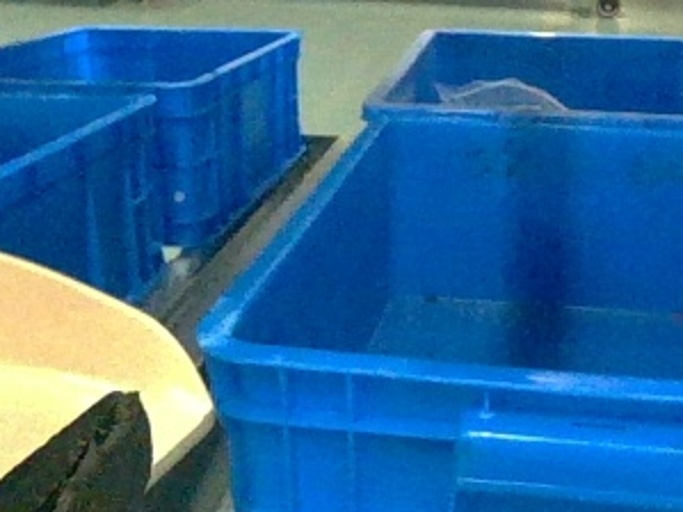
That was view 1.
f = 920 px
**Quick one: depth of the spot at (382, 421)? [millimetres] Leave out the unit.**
351

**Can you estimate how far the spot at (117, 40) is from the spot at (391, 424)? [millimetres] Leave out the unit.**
938

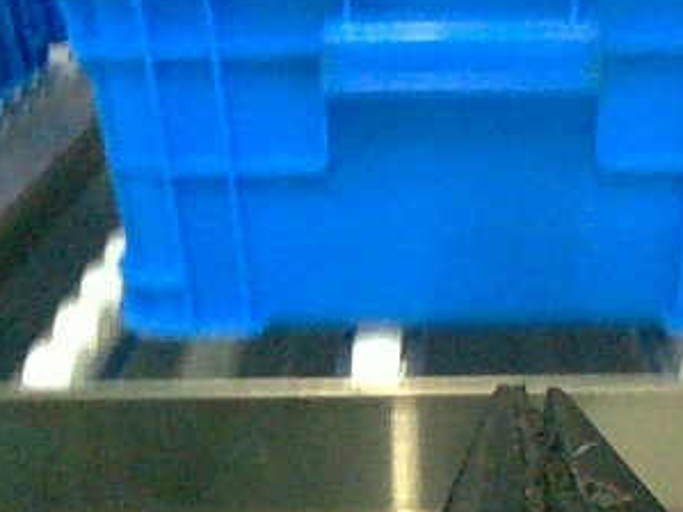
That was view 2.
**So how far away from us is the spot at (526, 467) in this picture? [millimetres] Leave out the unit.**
82

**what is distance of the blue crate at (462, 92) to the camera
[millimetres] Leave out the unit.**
331

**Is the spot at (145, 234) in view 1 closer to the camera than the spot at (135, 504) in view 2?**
nope

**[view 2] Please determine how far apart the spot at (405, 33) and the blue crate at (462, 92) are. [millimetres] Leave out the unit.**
30

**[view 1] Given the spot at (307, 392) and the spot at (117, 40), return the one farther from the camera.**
spot at (117, 40)

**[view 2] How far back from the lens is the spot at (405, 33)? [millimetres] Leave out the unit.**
328

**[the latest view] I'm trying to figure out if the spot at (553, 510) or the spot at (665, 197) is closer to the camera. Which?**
spot at (553, 510)

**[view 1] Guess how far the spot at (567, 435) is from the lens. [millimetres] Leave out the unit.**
327

